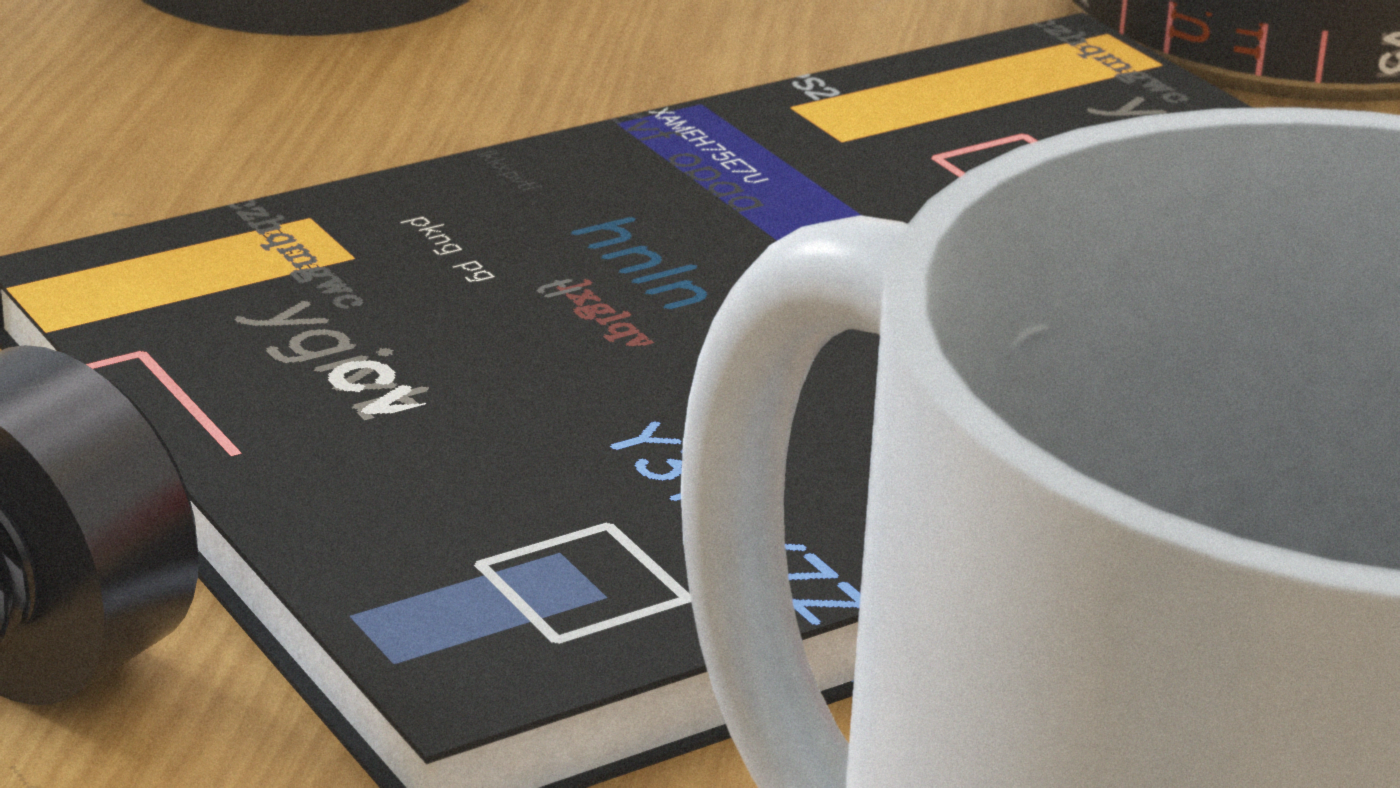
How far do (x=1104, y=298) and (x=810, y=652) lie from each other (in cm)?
10.2

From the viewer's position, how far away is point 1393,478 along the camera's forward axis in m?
0.275

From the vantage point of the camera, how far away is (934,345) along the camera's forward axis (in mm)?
224

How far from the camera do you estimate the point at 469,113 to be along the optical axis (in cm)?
49.7

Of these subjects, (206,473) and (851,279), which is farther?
(206,473)

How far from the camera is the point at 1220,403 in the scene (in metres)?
0.273

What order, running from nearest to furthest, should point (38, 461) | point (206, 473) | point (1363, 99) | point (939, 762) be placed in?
point (939, 762)
point (38, 461)
point (206, 473)
point (1363, 99)

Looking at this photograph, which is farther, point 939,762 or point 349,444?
point 349,444

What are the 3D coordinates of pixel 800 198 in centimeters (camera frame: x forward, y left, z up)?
(44.9, -1.5, 2.8)

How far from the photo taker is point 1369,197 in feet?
0.863

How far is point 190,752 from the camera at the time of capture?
34.7 cm

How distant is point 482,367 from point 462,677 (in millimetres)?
70

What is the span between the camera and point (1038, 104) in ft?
1.577

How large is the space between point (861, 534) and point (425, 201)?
104mm

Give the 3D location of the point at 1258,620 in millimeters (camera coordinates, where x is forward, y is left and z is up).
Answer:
(201, -36, -15)

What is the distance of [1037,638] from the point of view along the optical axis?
0.698ft

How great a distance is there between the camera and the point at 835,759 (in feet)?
0.980

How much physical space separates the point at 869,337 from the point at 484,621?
85 mm

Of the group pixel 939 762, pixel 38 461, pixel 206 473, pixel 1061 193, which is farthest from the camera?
pixel 206 473

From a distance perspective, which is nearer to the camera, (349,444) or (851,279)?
(851,279)

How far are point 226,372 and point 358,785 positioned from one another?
0.076 metres

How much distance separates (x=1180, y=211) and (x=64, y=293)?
0.650 feet

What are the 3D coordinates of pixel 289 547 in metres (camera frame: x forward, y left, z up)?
(0.363, 0.048, -0.018)
